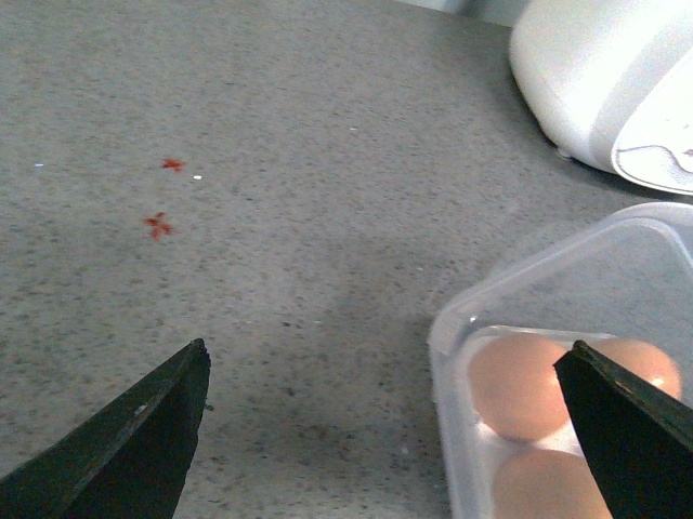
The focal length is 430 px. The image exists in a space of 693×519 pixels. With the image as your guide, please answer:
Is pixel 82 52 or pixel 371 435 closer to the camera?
pixel 371 435

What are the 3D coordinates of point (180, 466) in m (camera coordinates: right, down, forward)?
(-0.033, 0.040, 0.086)

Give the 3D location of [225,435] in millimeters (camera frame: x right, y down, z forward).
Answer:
(-49, 69, 176)

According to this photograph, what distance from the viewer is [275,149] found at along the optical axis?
285 mm

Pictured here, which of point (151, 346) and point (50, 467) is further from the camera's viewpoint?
point (151, 346)

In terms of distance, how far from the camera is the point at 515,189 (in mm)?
322

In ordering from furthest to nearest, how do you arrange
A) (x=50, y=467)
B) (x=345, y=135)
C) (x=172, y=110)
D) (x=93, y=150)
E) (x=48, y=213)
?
(x=345, y=135), (x=172, y=110), (x=93, y=150), (x=48, y=213), (x=50, y=467)

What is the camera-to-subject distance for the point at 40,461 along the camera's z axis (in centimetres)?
6.3

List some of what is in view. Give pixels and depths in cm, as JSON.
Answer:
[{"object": "egg", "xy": [519, 383], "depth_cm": 15.4}]

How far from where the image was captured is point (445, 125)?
349 millimetres

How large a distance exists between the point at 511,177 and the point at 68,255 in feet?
0.966

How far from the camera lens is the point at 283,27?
0.384 m

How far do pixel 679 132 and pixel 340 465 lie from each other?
307 millimetres

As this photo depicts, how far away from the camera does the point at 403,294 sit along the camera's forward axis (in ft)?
0.787

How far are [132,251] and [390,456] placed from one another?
0.518 ft

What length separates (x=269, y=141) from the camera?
0.948 feet

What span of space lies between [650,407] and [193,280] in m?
0.191

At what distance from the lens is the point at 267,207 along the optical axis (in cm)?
25.4
